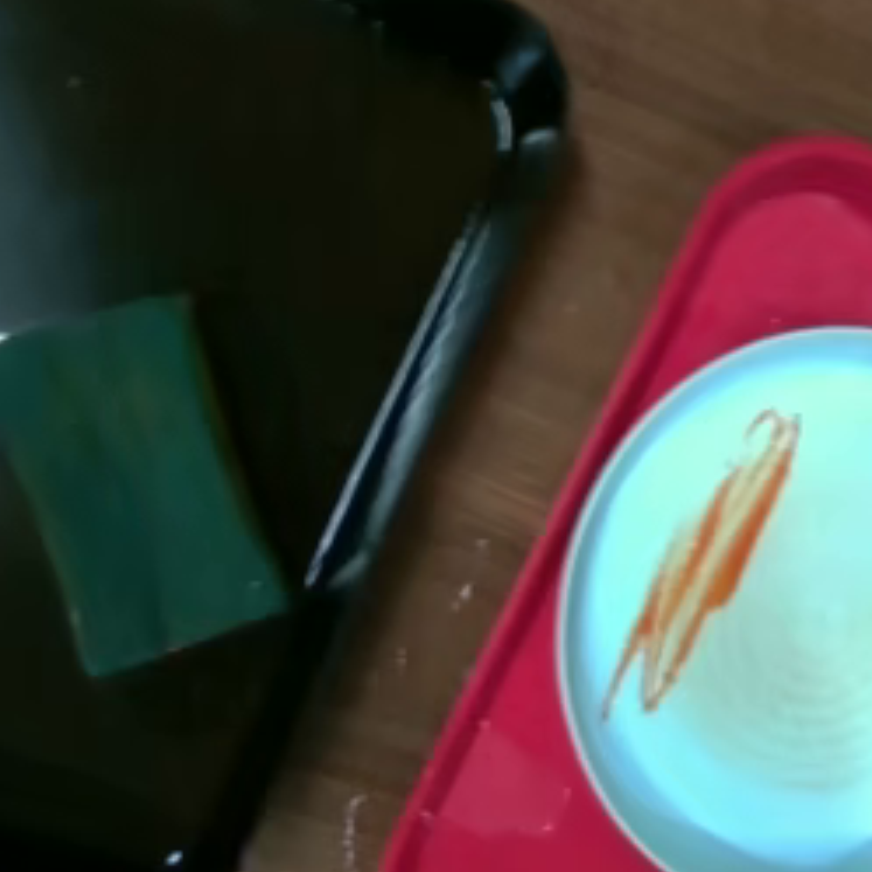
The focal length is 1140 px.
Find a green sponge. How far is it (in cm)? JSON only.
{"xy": [99, 407], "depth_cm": 29.0}
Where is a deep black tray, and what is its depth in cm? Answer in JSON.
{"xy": [99, 89], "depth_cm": 31.7}
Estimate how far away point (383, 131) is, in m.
0.335
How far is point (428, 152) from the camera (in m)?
0.338
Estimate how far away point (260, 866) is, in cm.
33.4
